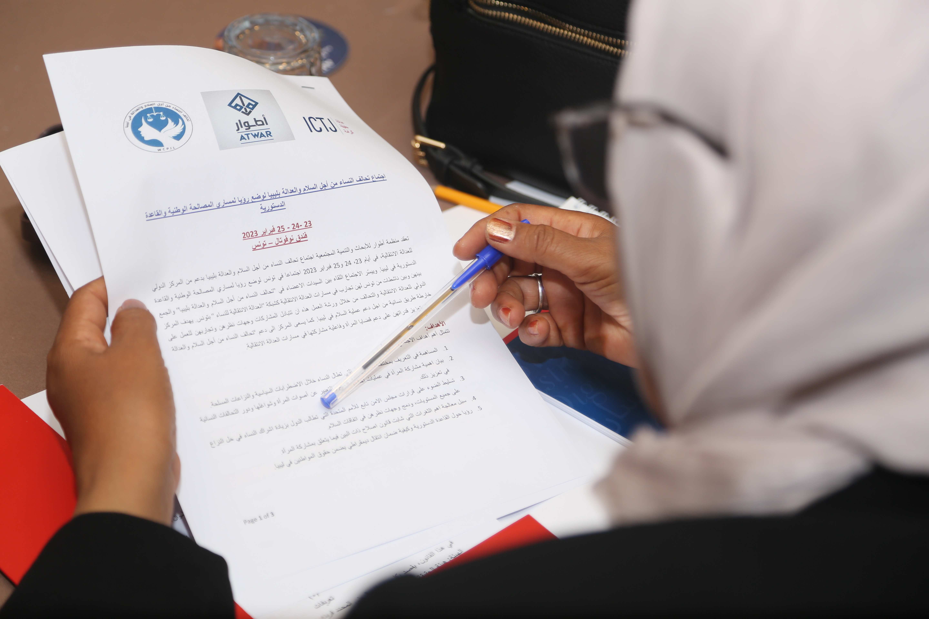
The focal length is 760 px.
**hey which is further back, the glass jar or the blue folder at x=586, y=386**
Comparing how far the glass jar and the blue folder at x=586, y=386 are from the camera, the farther is the glass jar.

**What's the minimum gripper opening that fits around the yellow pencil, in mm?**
A grasp on the yellow pencil requires a jaw opening of about 8 millimeters.

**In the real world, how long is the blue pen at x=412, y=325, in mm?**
The estimate for the length of the blue pen at x=412, y=325 is 142 millimeters.

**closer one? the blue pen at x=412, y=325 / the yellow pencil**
Out of the blue pen at x=412, y=325 and the yellow pencil, closest to the camera is the blue pen.

